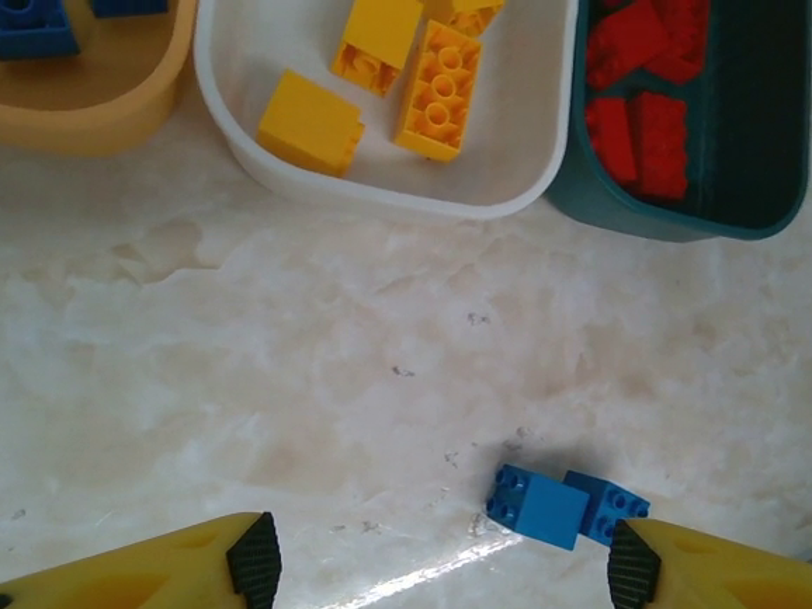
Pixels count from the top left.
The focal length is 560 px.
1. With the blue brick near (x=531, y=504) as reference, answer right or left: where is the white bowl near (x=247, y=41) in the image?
Left.
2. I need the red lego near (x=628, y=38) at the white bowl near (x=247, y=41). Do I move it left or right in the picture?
Left.
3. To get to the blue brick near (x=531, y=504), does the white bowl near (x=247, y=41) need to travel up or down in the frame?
Down.
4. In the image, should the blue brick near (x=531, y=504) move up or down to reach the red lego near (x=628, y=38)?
Up.
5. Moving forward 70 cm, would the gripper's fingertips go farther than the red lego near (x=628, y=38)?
Yes.
